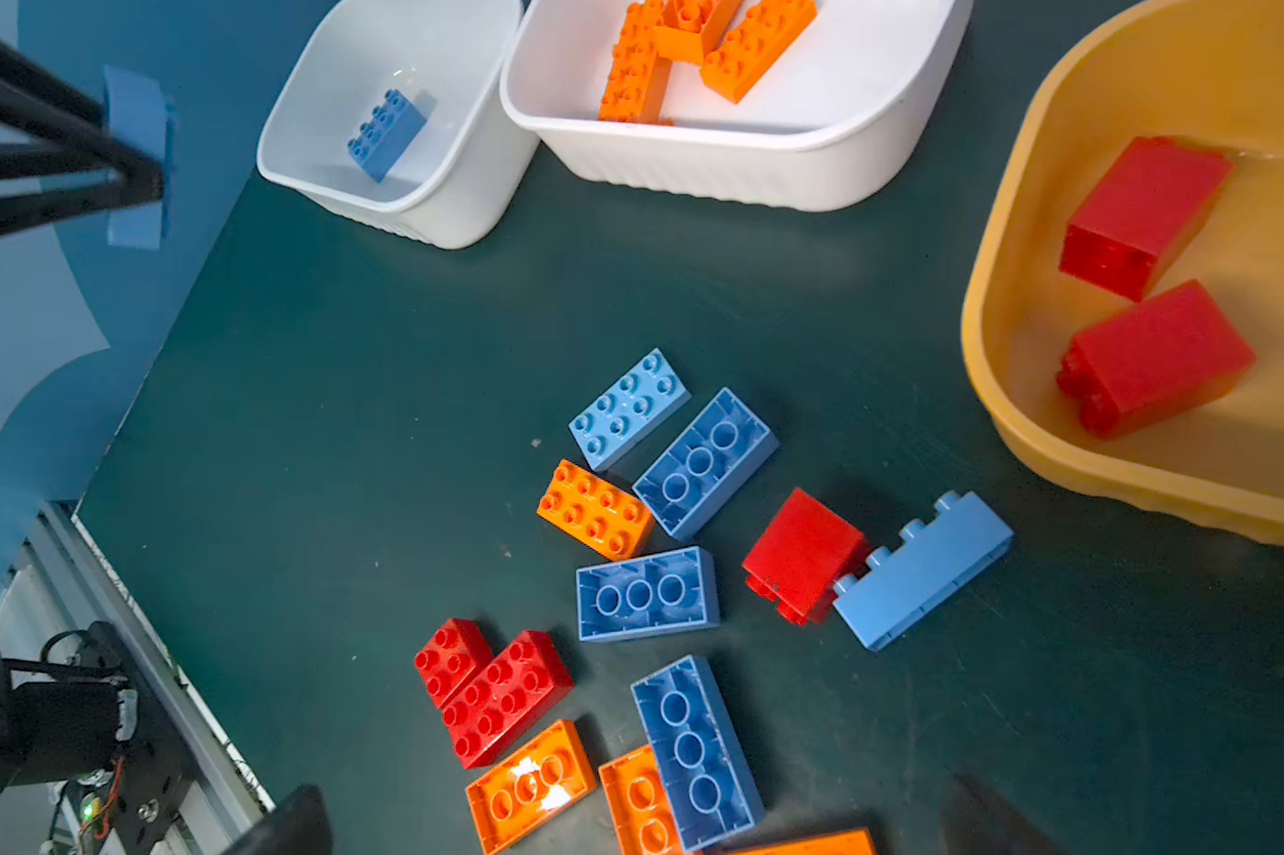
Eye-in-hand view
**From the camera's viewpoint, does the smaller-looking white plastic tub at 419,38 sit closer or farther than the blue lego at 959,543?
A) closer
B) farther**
B

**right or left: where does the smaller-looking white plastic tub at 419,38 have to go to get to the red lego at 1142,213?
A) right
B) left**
A

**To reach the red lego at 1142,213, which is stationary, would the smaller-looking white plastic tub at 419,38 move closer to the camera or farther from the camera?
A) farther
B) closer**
B

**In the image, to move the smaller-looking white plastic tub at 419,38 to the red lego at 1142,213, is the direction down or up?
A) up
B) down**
B

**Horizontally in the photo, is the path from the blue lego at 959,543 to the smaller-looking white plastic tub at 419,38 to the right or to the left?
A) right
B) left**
B

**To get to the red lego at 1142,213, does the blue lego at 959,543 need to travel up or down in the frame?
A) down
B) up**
B

